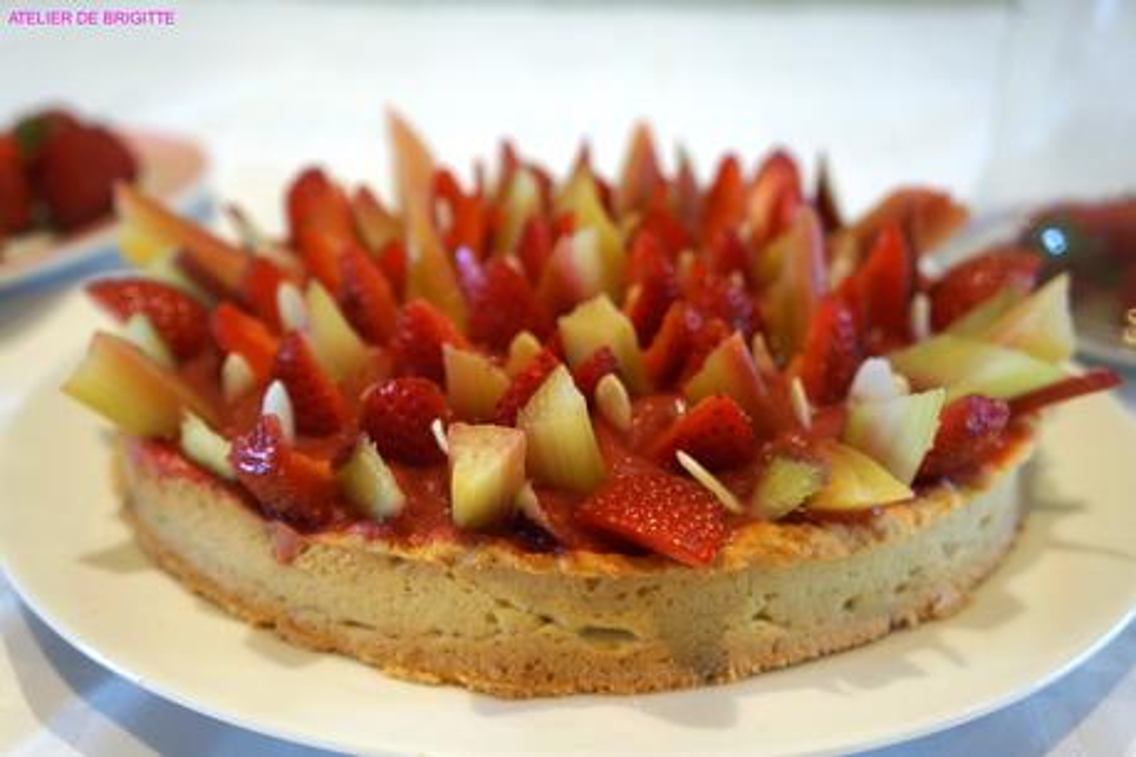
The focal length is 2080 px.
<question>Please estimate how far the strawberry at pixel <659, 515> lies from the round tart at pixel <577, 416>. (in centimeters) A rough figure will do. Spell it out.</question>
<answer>Three centimetres</answer>
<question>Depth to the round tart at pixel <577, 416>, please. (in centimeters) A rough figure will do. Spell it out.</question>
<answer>Forty-nine centimetres</answer>
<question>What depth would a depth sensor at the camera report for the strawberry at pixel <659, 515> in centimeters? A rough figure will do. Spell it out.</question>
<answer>Forty-seven centimetres</answer>
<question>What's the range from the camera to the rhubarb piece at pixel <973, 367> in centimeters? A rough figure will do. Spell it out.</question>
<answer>Fifty-three centimetres</answer>
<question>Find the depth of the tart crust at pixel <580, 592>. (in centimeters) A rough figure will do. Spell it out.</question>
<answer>Forty-eight centimetres</answer>
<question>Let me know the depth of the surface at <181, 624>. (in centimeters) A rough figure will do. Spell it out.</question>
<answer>Fifty centimetres</answer>
